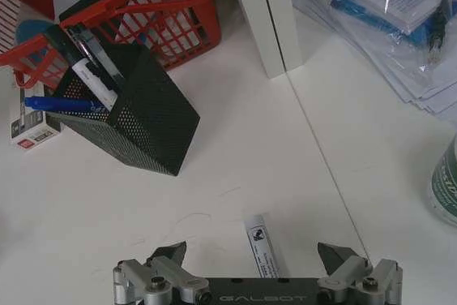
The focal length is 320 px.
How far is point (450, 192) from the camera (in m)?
0.20
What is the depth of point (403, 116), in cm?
27.6
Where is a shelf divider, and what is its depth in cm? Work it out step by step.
Position in the image: (265, 25)
Endpoints: (250, 30), (294, 14)
Size in the image = sqrt((294 - 250)^2 + (30 - 14)^2) = 47 px
Physical size ≈ 3.9 cm
Distance = focal length * physical size / size in the image = 320 * 3.9 / 47 = 26.6 cm
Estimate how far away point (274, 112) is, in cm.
31.7
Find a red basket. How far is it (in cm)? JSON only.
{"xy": [144, 14], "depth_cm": 29.5}
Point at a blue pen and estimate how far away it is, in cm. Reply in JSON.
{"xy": [62, 105], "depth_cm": 25.8}
